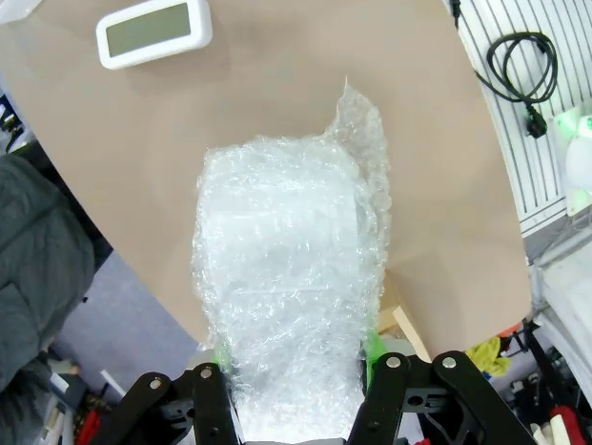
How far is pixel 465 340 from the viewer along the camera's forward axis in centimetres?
59.9

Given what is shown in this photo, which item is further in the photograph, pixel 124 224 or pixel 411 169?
pixel 124 224

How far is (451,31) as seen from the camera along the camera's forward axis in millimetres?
359

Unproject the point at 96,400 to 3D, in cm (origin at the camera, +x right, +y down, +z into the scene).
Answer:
(-169.3, 150.6, 232.3)

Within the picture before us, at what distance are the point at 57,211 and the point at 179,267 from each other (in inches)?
11.58

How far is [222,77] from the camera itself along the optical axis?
39.9 cm

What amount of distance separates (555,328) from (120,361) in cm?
279.7

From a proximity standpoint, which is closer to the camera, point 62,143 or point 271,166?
point 271,166

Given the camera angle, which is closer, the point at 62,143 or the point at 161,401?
the point at 161,401

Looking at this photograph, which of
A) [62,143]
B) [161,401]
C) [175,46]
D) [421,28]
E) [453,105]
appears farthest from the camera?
[62,143]

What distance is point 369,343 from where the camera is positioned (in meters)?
0.111

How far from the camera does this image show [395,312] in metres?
0.443

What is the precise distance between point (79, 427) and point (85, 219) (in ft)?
8.585

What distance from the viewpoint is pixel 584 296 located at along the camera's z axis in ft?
3.991

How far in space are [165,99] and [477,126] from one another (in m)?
0.416

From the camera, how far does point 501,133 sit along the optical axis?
1.776ft

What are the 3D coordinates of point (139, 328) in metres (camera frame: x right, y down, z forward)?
(-0.948, 0.637, 1.888)

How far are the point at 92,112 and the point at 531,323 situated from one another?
2324 mm

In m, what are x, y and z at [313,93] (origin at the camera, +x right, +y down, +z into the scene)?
(0.021, -0.159, 0.406)

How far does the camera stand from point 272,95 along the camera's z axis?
1.339 feet

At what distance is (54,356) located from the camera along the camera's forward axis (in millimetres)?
2047

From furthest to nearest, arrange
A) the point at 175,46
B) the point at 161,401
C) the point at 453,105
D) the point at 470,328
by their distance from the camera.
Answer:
the point at 470,328 > the point at 453,105 > the point at 175,46 > the point at 161,401

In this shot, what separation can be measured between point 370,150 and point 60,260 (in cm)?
62.8
